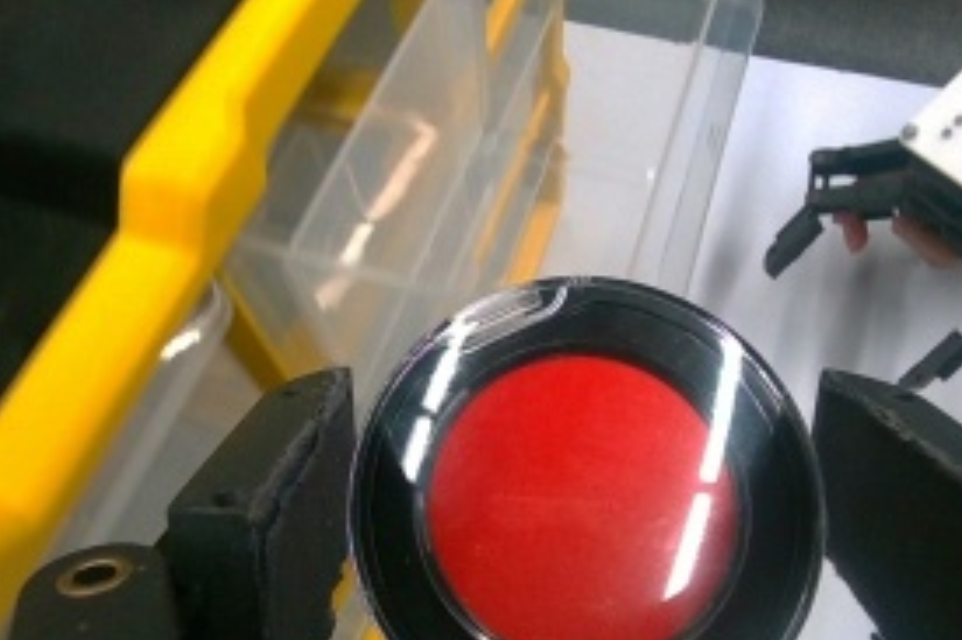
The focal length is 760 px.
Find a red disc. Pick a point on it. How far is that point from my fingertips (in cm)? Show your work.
Where the fingertips would meet: pixel (582, 425), depth ≈ 11.4 cm
Red disc: pixel (582, 508), depth ≈ 8.3 cm
Forward = object depth - fingertip depth = 8.3 - 11.4 = -3.1 cm
Right of the fingertips ≈ -0.3 cm
Down from the fingertips ≈ 0.7 cm
Total distance = √(forward² + right² + down²) = √((-3.1)² + (-0.3)² + 0.7²) = 3.2 cm
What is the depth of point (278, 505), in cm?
7.1
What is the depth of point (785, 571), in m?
0.082
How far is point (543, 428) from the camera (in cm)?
8.5
